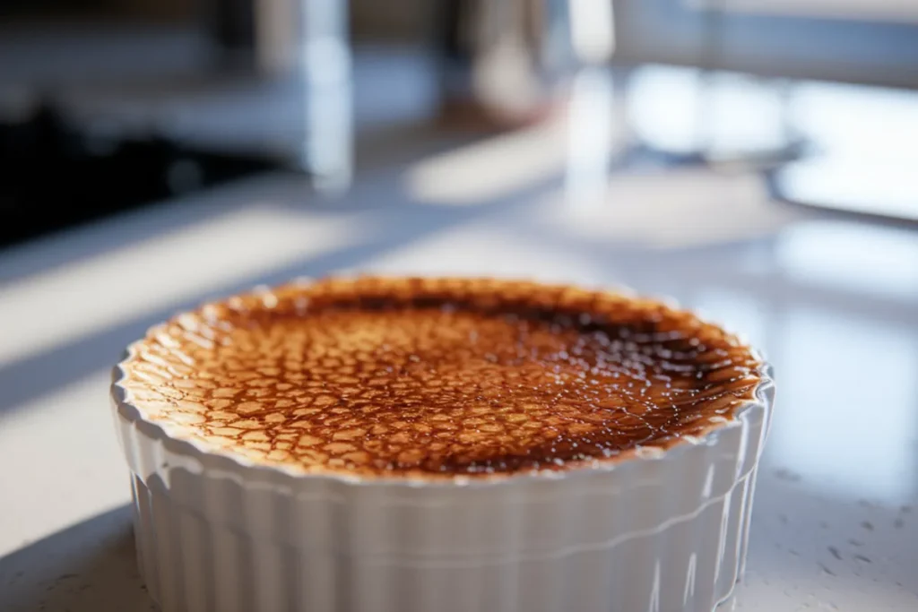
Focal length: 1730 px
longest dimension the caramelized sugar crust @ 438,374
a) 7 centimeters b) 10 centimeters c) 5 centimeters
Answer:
b
